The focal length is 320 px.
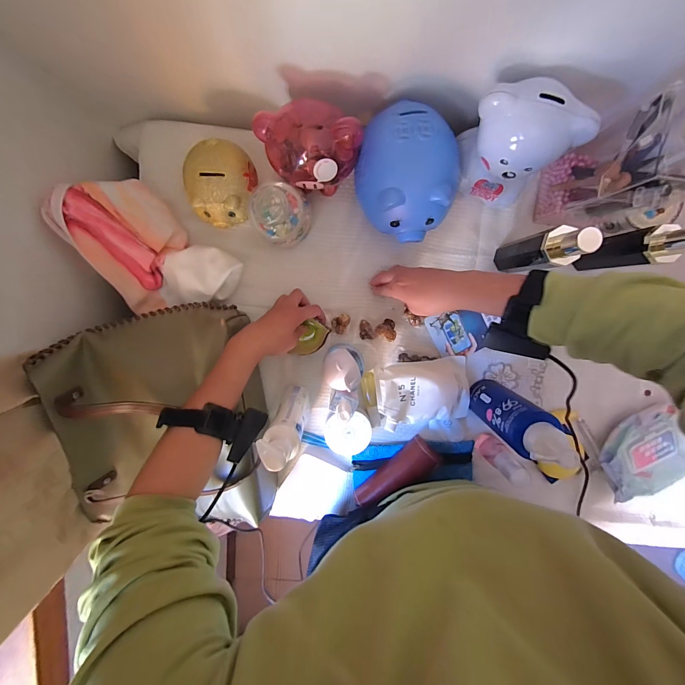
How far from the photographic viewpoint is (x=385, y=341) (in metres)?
0.543

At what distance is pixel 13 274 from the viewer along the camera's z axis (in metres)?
0.406

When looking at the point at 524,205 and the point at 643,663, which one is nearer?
the point at 643,663

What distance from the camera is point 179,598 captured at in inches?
10.10

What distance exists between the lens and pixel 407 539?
0.280 metres

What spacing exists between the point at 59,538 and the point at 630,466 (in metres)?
0.878

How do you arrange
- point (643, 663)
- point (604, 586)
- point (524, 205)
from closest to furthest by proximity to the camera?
point (643, 663) < point (604, 586) < point (524, 205)

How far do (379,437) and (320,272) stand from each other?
29.7 centimetres

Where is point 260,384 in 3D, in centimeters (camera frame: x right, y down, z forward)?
(-13.7, 7.1, 54.1)

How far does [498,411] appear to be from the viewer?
0.453 metres

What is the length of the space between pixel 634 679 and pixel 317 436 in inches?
17.94

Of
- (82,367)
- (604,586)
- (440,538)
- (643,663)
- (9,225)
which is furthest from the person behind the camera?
(82,367)

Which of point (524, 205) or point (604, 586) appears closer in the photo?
point (604, 586)

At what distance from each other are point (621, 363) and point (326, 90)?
45.7 cm

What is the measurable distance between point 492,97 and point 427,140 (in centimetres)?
7.8

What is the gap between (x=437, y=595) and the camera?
22.3 cm

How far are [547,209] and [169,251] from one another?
57.0 cm

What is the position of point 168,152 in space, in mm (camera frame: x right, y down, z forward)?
(-270, -295, 505)

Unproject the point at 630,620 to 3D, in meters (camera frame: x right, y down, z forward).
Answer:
(0.151, 0.146, 0.171)

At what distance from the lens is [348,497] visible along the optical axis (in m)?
0.580

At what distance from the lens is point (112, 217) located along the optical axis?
1.421 feet

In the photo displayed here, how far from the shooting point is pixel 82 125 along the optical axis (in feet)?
1.575

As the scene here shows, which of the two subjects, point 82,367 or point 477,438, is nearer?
point 82,367
